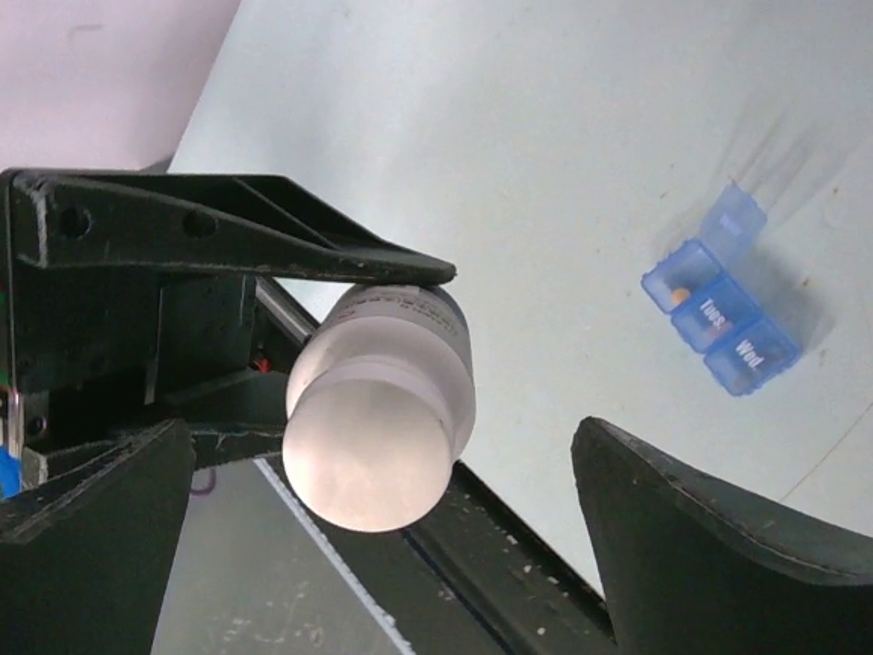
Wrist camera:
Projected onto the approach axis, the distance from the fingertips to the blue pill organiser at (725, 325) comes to 14.8 cm.
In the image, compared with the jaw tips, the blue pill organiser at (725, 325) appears higher.
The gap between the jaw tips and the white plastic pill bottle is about 0.8 cm.
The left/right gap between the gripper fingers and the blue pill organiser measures 18.1 cm right.
